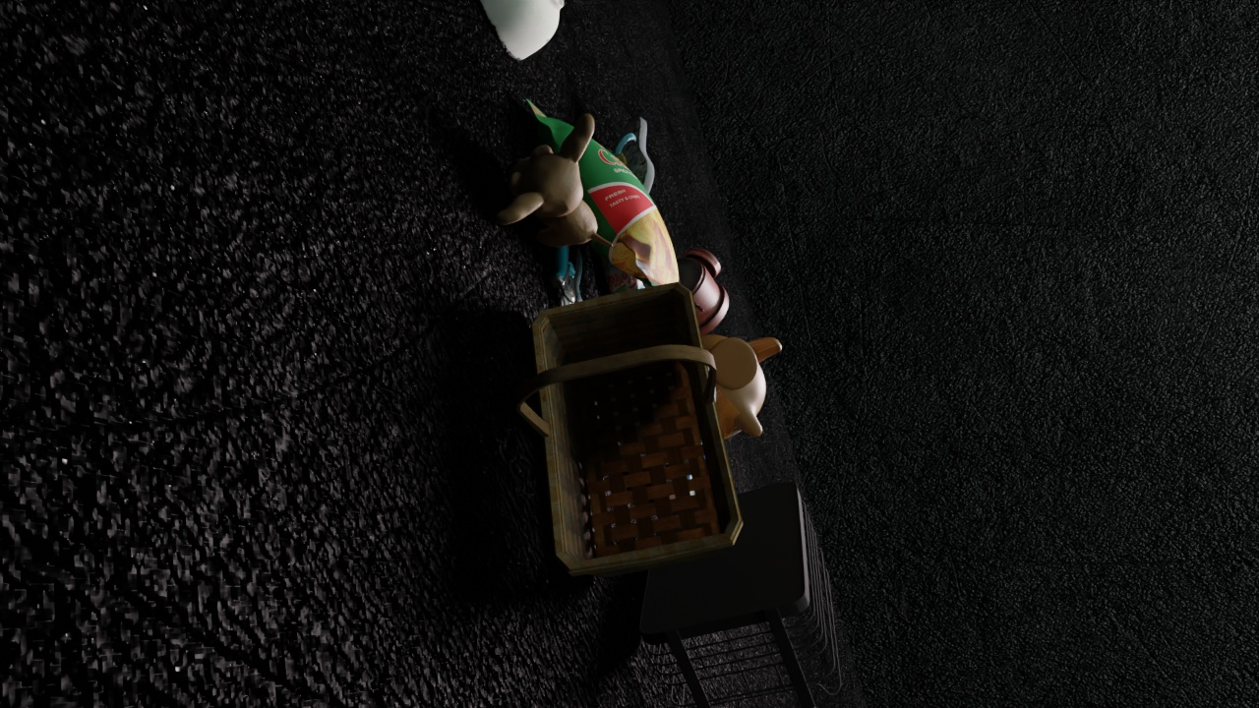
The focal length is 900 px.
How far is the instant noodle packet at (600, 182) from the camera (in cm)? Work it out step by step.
Edges: (526, 100), (678, 281)
Real size: about 27.7 cm
Size in the image = sqrt((678 - 526)^2 + (281 - 100)^2) = 236 px
Distance from the camera = focal length * real size / size in the image = 900 * 27.7 / 236 = 105.6 cm
